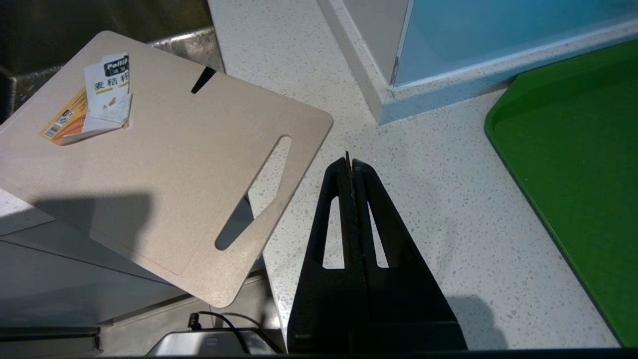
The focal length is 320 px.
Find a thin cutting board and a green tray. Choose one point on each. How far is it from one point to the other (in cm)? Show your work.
Thin cutting board: at (145, 185), depth: about 35.7 cm
Green tray: at (561, 121), depth: about 37.4 cm
Gap across the image: about 48.5 cm
Depth gap = 37.4 - 35.7 = 1.7 cm
Total distance = sqrt(gap across the image^2 + depth gap^2) = sqrt(48.5^2 + 1.7^2) = 48.5 cm
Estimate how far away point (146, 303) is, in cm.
95.3
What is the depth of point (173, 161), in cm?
36.8
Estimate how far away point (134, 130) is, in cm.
38.8
